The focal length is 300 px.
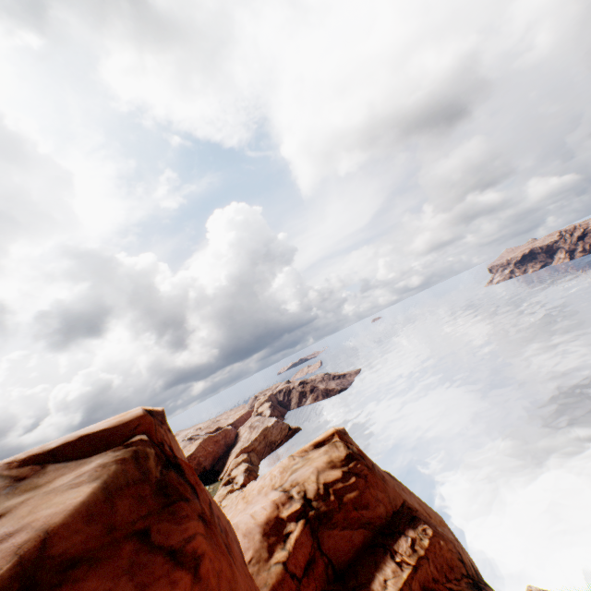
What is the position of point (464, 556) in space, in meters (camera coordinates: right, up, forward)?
(9.96, -15.34, 17.38)

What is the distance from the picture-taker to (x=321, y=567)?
50.0 ft

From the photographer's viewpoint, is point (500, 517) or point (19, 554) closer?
point (19, 554)

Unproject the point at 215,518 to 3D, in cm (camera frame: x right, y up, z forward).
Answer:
(-194, -540, 716)

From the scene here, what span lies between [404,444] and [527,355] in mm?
37482

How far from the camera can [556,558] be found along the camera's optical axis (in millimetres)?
26531

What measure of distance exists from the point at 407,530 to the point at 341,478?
15.0 feet

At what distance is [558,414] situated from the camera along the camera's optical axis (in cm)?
4456

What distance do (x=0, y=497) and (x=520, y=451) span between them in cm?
5412

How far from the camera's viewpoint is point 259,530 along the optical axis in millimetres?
16094

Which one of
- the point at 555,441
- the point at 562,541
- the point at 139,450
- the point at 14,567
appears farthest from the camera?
the point at 555,441

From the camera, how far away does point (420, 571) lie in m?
14.9

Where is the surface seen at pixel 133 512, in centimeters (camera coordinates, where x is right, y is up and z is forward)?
(-313, -419, 570)

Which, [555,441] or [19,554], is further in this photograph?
[555,441]

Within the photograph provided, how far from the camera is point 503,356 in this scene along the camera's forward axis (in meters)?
74.2

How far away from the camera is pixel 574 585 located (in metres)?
24.0

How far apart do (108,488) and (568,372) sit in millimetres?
72516

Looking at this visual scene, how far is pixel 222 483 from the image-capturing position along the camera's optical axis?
239ft

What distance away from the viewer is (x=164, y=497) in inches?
243

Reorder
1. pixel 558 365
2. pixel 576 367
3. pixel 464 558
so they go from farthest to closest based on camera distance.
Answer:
pixel 558 365 > pixel 576 367 > pixel 464 558

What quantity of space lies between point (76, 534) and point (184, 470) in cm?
261

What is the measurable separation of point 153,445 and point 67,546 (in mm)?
2698

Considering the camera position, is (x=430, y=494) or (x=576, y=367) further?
(x=576, y=367)
